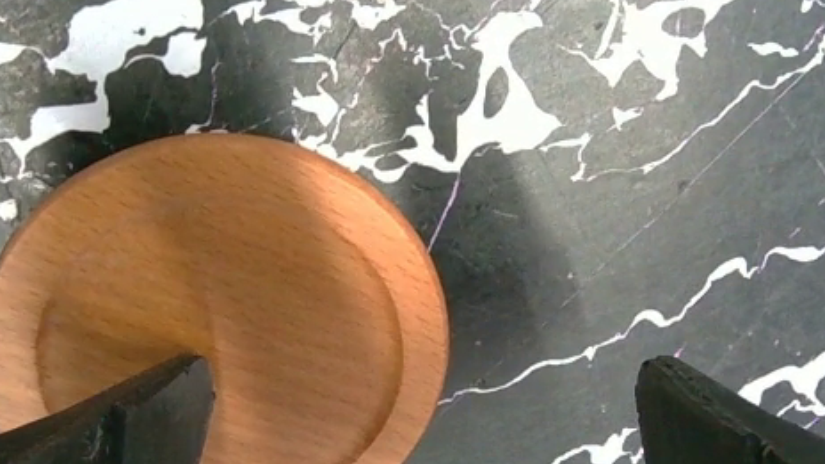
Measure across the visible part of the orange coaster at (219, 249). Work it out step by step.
True size: about 8.8 cm
Edges: (36, 211), (408, 455)
Size in the image = sqrt((408 - 36)^2 + (455 - 211)^2) = 445 px
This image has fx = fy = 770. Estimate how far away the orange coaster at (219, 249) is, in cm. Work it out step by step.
Depth = focal length * true size / size in the image = 770 * 8.8 / 445 = 15.2 cm
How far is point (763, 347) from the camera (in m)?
0.193
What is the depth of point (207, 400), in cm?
15.1
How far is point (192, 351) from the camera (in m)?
0.151
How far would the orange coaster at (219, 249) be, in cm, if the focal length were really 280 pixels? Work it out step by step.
Depth = focal length * true size / size in the image = 280 * 8.8 / 445 = 5.5 cm
